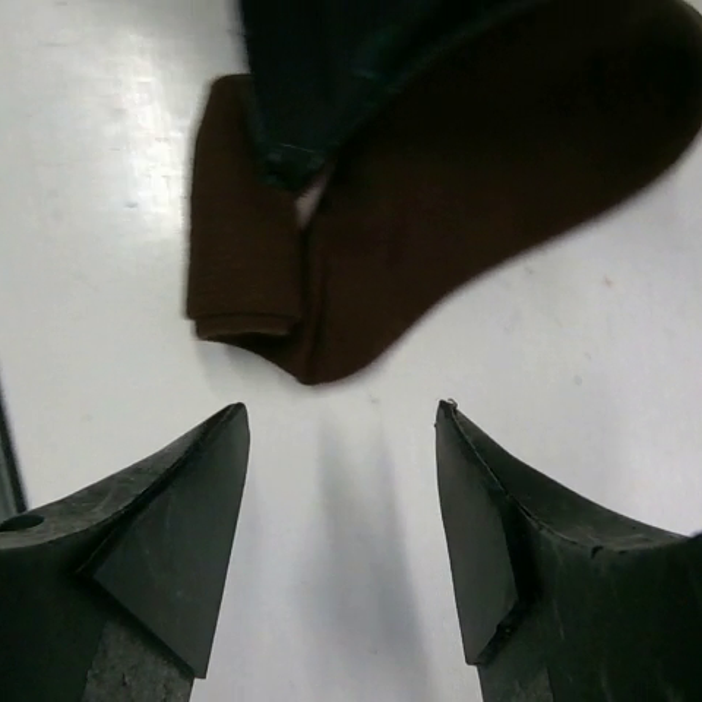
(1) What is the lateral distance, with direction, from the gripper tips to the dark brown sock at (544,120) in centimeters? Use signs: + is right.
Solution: +7.4
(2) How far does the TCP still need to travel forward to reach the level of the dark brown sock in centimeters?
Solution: 12.2
